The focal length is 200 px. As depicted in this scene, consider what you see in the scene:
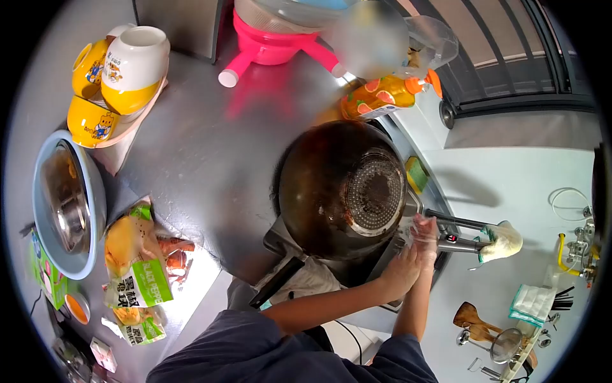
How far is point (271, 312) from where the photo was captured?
12.32 inches

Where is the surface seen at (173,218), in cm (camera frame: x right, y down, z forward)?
(-29.5, 5.8, 36.0)

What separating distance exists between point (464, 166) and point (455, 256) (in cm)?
44.1

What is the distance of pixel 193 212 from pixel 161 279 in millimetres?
166

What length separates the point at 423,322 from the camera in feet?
1.073

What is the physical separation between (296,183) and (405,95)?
0.338m

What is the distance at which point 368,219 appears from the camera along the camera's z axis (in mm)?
370

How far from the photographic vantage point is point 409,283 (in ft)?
1.068

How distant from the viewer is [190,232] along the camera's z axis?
0.375 metres

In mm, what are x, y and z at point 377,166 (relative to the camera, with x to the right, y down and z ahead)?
(141, -51, 373)

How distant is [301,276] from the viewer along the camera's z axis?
486 millimetres

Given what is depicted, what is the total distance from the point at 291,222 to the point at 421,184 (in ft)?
1.547

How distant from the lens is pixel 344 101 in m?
0.467

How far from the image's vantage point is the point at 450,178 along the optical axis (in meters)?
0.555

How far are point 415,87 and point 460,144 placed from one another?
1.046 feet

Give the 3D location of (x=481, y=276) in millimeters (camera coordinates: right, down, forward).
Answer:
(639, 307, 449)

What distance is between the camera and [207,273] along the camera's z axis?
1.314ft
